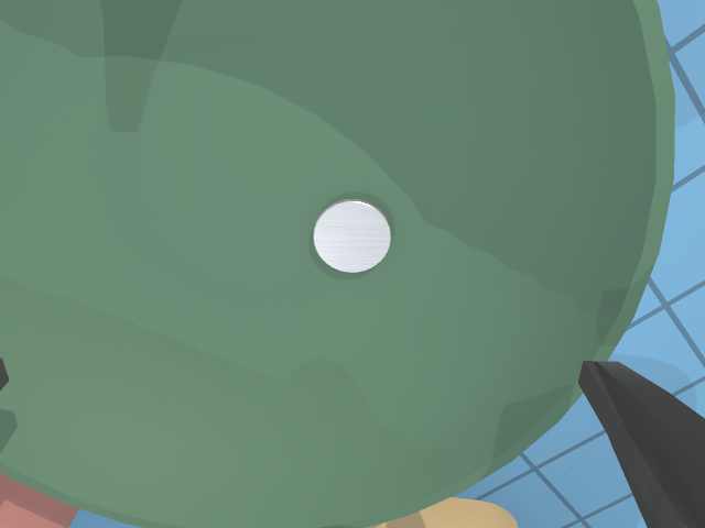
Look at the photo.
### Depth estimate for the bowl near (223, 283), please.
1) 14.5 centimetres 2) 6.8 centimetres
1

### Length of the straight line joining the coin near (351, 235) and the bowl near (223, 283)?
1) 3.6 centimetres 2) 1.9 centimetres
1

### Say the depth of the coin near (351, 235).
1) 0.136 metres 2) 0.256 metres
1

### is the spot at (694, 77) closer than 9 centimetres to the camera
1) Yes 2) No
2

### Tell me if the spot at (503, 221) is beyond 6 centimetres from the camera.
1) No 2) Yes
2

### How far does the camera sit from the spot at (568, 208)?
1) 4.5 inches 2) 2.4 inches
1

